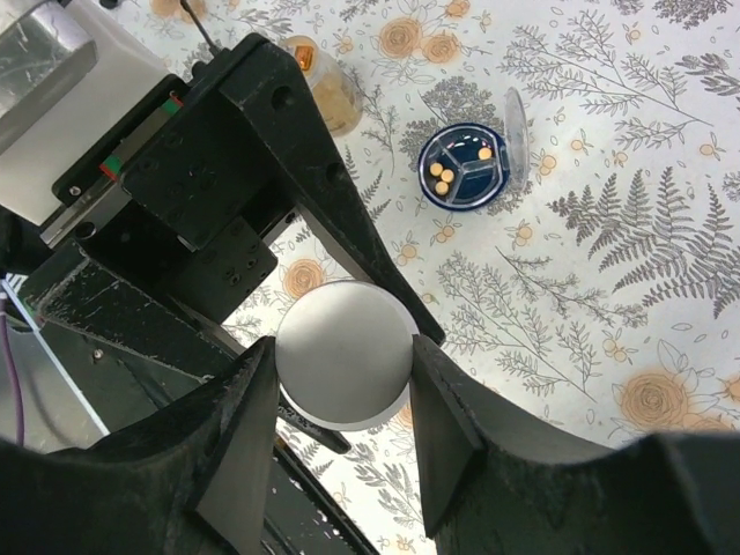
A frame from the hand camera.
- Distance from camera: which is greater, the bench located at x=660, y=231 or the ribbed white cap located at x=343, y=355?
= bench
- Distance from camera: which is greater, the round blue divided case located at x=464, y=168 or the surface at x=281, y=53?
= round blue divided case located at x=464, y=168
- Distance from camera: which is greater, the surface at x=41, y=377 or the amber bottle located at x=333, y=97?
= surface at x=41, y=377
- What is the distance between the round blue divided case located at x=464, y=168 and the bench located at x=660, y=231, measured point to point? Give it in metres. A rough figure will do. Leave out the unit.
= 0.15
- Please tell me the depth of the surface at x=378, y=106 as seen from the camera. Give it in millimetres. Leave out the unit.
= 456
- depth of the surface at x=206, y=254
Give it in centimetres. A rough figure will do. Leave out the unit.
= 18
